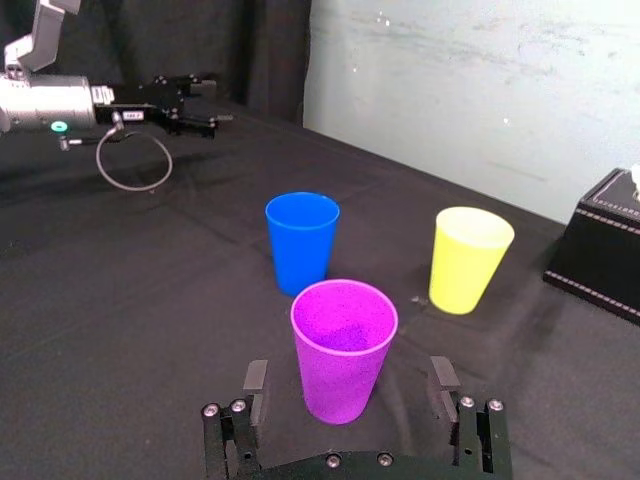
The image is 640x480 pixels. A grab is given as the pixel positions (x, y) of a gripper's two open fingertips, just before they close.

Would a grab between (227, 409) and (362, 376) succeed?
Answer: No

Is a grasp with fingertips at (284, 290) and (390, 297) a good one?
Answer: No

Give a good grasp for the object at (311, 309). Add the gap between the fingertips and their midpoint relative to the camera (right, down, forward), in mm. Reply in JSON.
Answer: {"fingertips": [[274, 338], [407, 356]], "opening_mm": 86, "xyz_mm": [10, 64, 251]}

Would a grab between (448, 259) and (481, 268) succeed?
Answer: No

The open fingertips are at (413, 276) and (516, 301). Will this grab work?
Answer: No

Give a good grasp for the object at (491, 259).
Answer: [[418, 241], [515, 269]]

